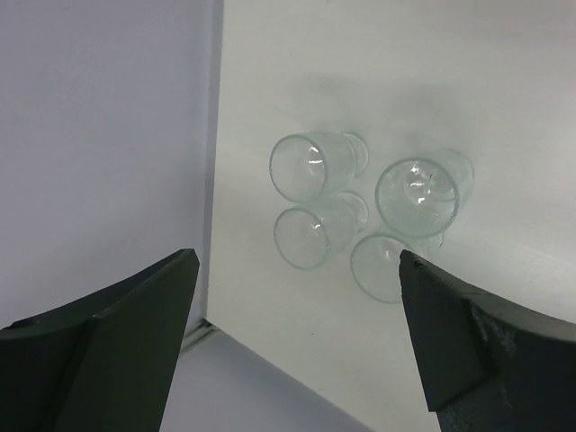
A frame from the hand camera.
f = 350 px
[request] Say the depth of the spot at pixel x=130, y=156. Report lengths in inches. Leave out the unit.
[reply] 18.8
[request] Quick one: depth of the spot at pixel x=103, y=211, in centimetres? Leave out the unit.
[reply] 47.1
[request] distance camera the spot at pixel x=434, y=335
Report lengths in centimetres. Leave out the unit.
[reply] 11.0
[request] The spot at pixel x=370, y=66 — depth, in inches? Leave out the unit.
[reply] 15.2
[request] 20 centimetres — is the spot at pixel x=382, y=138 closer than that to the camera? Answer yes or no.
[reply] No.
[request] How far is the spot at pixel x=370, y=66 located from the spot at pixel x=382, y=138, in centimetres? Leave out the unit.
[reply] 7.9
